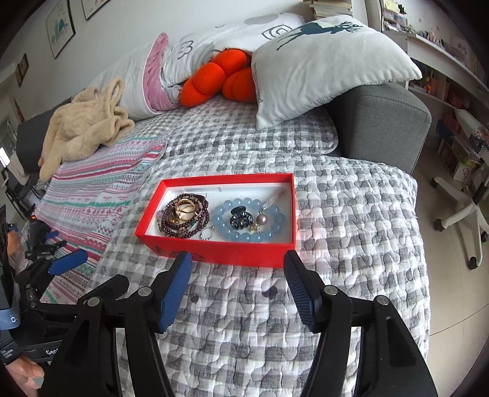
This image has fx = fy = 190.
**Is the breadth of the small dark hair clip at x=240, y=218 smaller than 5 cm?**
yes

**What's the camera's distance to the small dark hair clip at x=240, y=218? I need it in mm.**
It's about 195 mm away.

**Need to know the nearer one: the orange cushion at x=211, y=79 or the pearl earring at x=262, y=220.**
Going with the pearl earring.

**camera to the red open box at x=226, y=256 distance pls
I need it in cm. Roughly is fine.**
Looks like 20 cm.

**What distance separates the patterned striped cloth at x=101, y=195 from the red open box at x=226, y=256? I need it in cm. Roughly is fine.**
~48 cm

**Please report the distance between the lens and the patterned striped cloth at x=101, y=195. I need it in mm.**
Looks like 448 mm.

